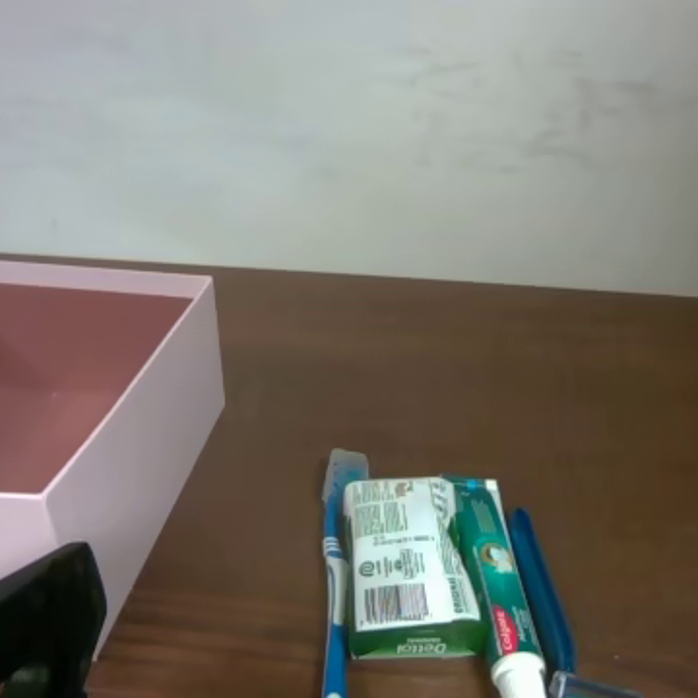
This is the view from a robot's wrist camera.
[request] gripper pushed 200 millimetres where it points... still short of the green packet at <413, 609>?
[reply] No.
